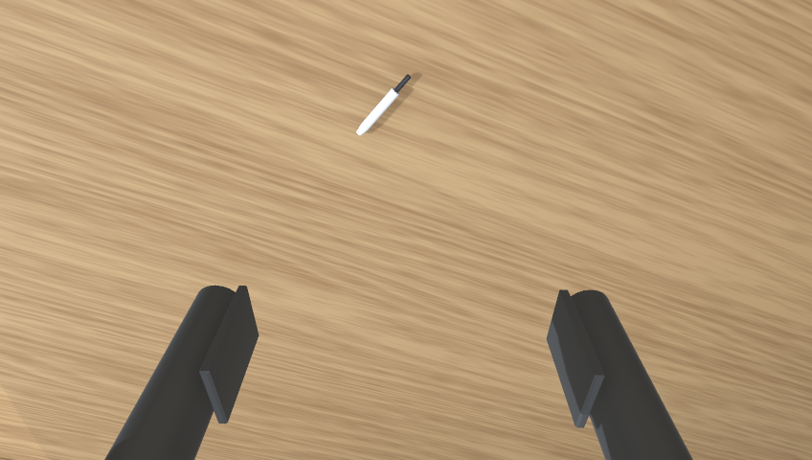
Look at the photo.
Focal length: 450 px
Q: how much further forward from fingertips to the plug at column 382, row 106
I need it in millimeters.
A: 224 millimeters
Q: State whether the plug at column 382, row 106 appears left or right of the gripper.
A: Left
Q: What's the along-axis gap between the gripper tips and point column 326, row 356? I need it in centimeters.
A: 23.6 centimeters
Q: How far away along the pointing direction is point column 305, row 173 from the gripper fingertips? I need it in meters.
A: 0.233 meters
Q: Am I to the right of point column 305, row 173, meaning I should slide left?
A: Yes
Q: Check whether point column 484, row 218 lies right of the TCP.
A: Yes
